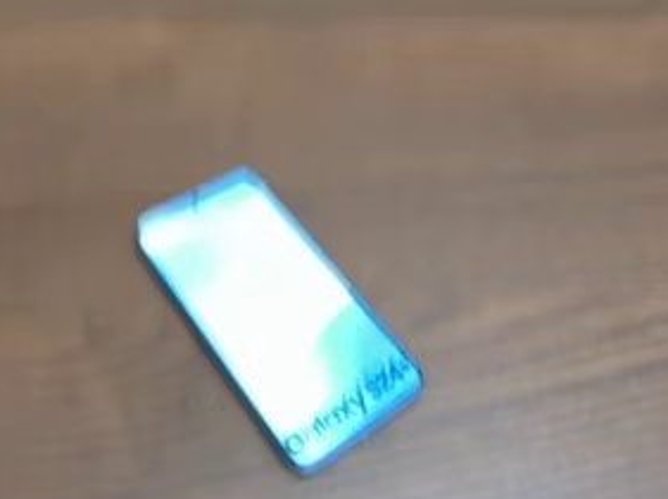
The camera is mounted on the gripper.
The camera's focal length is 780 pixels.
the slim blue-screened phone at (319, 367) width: 0.07 m
